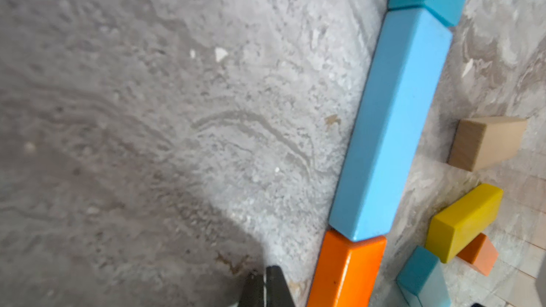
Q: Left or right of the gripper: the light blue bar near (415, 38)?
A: right
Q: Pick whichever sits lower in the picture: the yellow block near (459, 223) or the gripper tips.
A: the gripper tips
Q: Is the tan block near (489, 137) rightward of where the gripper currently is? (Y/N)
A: Y
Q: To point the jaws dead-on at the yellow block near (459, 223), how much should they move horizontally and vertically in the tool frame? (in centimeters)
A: right 13.4 centimeters, down 3.8 centimeters
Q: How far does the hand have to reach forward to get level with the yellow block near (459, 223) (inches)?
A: 2.5 inches
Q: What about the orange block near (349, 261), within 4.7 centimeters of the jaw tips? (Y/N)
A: Y
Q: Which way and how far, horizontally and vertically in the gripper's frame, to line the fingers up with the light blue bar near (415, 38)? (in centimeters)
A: right 5.3 centimeters, up 7.8 centimeters
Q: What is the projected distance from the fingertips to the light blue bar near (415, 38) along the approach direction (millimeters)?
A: 31 millimeters
